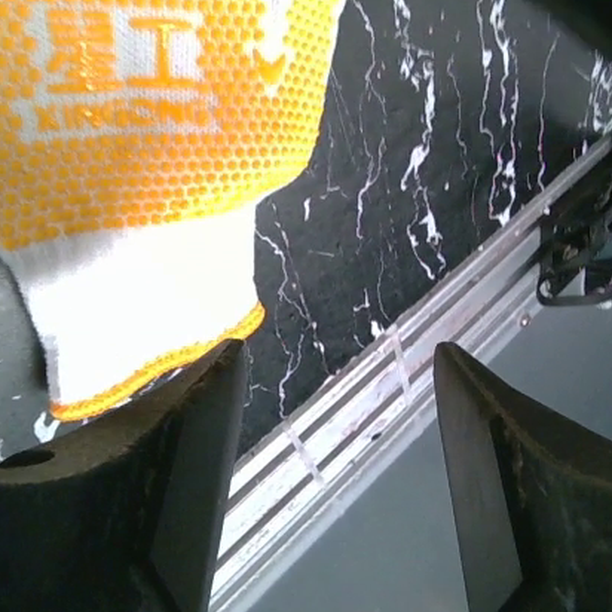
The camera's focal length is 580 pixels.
the yellow-dotted glove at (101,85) distance from fingertips: 9 cm
